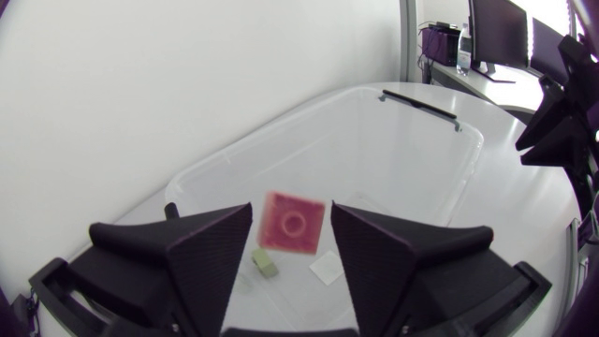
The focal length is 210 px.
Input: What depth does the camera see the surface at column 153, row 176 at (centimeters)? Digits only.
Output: 42.4
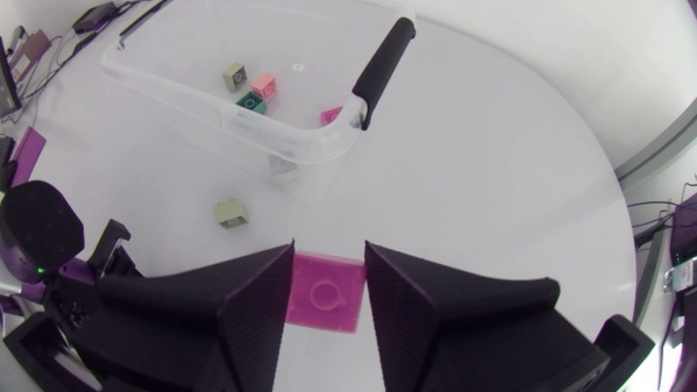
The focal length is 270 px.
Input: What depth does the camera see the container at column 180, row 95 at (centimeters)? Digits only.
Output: 14.0
